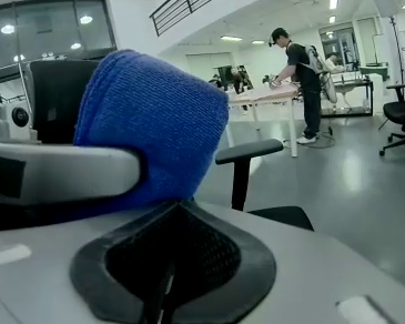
Estimate the distance between the camera and point (44, 6). Roughly is fine.
=> 1.8m
I want to know how far the armrest at pixel (252, 151) is from the camera. Roughly is fine.
=> 0.6m
How far apart are point (151, 42) and the armrest at pixel (252, 151) in real space, point to point? Roughly is fine.
=> 5.2m
what is distance of point (273, 161) to the camera
Roughly is fine.
=> 2.0m
I'd like the distance from the camera to point (167, 50). Roughly is fine.
=> 4.2m
I'd like the distance from the camera to point (137, 18). Roughly is fine.
=> 3.5m
Q: distance between point (44, 6) and point (212, 33)? Roughly is fine.
=> 4.7m
